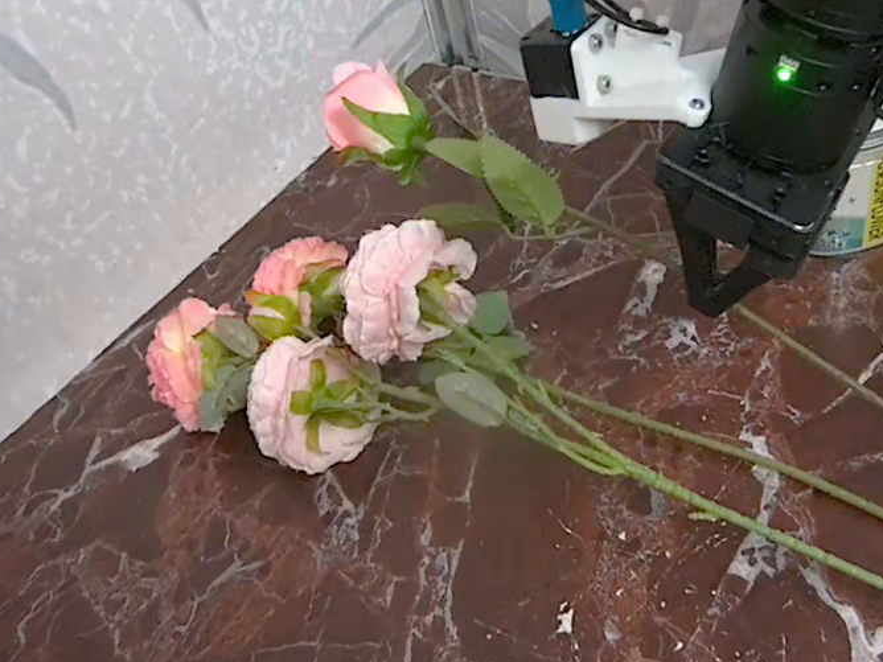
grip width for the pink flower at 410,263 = 2.6 in
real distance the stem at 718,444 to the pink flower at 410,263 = 7.4 in
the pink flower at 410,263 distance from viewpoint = 18.6 in
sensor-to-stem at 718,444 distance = 18.9 in
